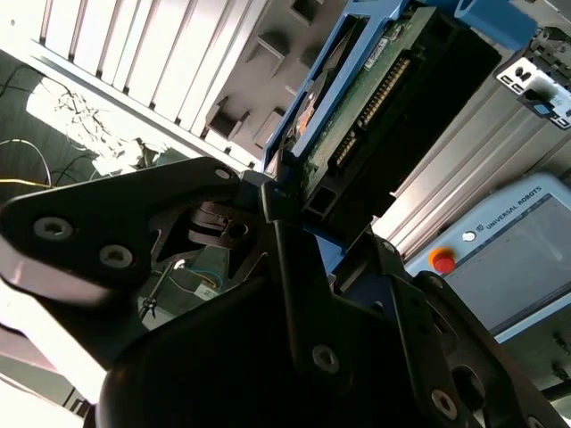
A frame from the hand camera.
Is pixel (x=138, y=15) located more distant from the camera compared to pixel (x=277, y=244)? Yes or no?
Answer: Yes.
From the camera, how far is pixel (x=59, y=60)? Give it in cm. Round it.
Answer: 47 centimeters.
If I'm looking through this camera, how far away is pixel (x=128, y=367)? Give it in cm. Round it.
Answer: 6 centimeters.
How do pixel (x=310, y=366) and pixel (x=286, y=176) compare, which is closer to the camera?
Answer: Pixel (x=310, y=366).
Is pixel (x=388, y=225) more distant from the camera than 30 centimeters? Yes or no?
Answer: Yes.
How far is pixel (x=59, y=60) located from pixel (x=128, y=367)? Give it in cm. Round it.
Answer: 55 centimeters.
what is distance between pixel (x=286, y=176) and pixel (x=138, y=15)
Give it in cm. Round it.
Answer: 41 centimeters.
